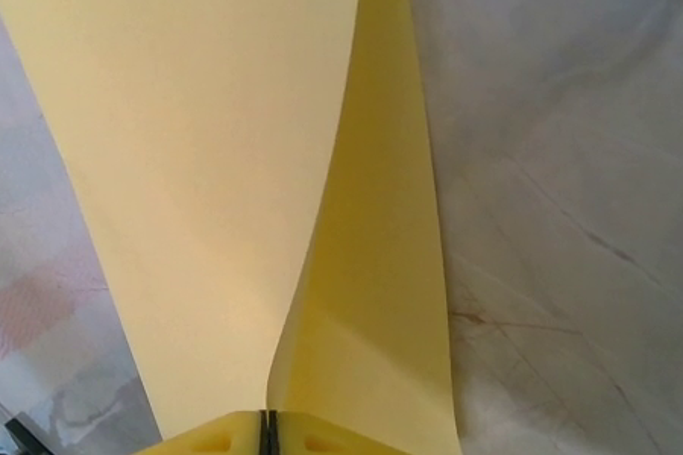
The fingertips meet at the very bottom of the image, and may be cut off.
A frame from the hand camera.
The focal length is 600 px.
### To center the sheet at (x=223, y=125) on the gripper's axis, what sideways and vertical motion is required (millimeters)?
7mm to the left and 44mm up

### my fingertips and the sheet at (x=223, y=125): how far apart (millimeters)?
approximately 50mm

